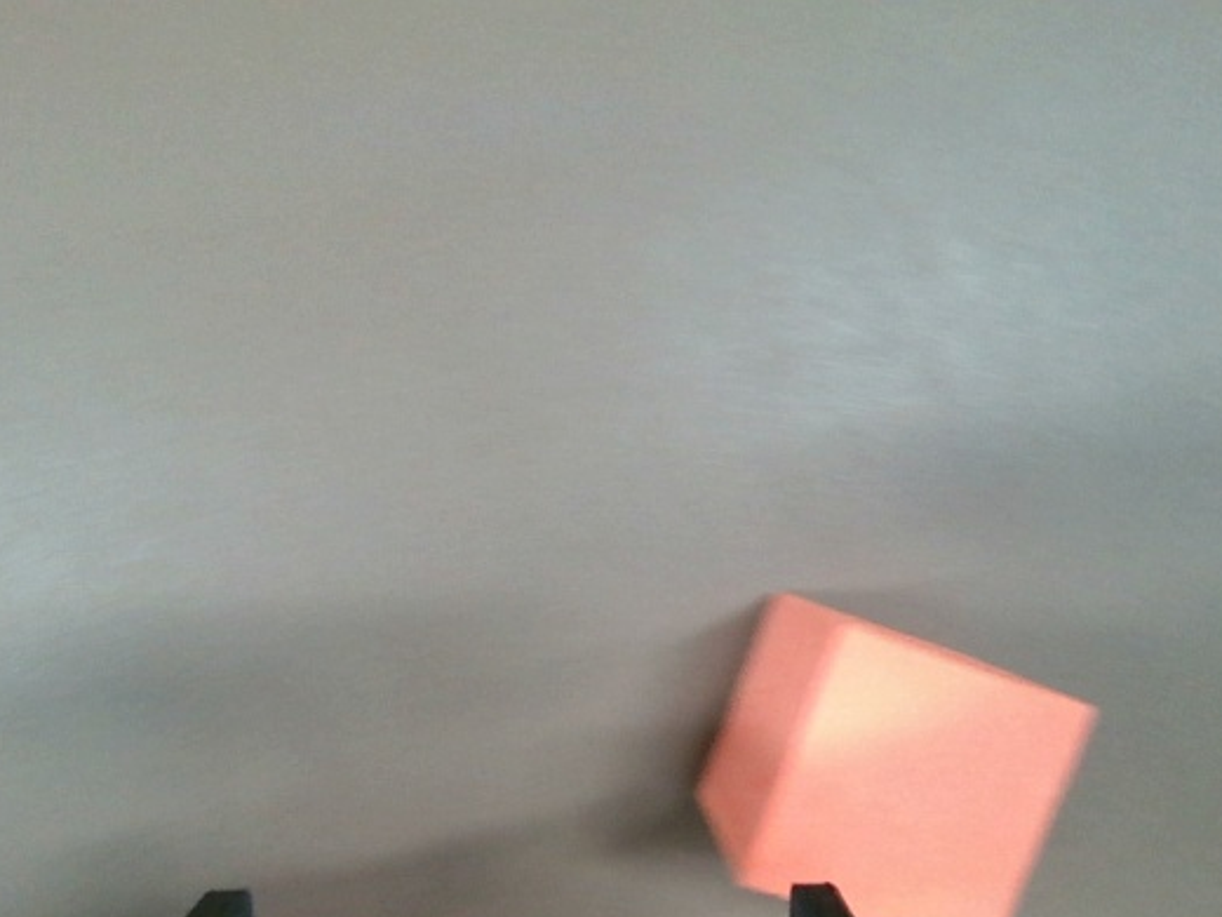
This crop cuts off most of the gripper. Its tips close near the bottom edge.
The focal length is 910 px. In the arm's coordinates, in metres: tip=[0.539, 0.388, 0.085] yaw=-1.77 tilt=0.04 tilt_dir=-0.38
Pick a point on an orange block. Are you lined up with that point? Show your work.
Orange block: pixel (887, 767)
Spot straight below the gripper: (541, 758)
Error right in the picture ≈ 0.077 m
Error up in the picture ≈ 0.012 m
Picture right, in the arm's axes = (cos(yaw), sin(yaw)) = (cos(-1.77), sin(-1.77)) = (-0.198, -0.980)
Picture up, in the arm's axes = (-sin(yaw), cos(yaw)) = (0.980, -0.198)
Move = error right · picture right + error up · picture up = 0.077 · (-0.198, -0.980) + 0.012 · (0.980, -0.198) = (-0.003, -0.078) m
Goal = tip + move = (0.539, 0.388) + (-0.003, -0.078) = (0.536, 0.310) m
Distance to move = √((-0.003)² + (-0.078)²) = 0.078 m
Lined up (within 0.02 m)? 0.078 ≥ 0.02, so no
